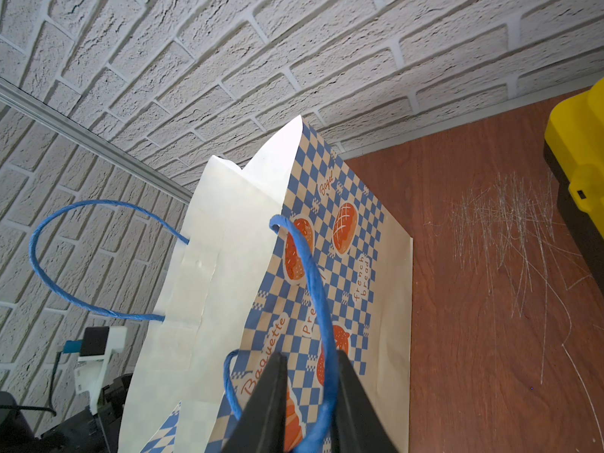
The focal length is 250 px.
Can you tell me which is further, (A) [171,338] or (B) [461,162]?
(B) [461,162]

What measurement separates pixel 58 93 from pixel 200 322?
67.7 centimetres

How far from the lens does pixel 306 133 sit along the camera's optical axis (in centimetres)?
22.7

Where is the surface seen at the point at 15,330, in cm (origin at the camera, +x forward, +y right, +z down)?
(59.1, -63.7, 21.6)

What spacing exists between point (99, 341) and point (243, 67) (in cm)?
45.6

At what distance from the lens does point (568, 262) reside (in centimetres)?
27.8

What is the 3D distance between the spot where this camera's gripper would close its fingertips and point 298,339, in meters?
0.090

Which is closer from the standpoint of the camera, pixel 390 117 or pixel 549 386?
pixel 549 386

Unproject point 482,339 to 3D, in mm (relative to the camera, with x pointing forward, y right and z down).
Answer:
(299, 217, 126)

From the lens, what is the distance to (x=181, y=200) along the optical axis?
0.917m

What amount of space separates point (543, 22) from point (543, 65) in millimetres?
62

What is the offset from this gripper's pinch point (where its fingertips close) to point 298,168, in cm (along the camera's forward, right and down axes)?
(12.1, -0.7, -9.5)

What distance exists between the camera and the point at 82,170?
28.08 inches

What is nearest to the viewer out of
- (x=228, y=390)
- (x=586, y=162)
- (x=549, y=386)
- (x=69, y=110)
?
(x=228, y=390)

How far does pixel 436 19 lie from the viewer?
13.25 inches

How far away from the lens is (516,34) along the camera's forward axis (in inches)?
13.03

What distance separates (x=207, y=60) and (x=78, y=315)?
0.669 meters

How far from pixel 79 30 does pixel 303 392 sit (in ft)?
2.077

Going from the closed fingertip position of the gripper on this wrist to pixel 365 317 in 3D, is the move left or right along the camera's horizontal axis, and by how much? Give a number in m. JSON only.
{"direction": "right", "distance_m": 0.063}

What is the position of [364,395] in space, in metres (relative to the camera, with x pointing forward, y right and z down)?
(0.070, 0.017, 0.043)

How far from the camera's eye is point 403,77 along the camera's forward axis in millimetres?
413

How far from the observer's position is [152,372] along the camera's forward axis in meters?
0.262

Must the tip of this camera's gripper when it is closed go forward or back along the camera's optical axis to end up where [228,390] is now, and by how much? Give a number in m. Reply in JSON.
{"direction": "forward", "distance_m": 0.052}

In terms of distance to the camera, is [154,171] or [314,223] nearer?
[314,223]

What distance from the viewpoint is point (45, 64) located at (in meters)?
0.530

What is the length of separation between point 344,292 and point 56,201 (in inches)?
31.23

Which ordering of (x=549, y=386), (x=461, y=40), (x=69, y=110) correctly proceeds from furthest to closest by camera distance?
(x=69, y=110)
(x=461, y=40)
(x=549, y=386)
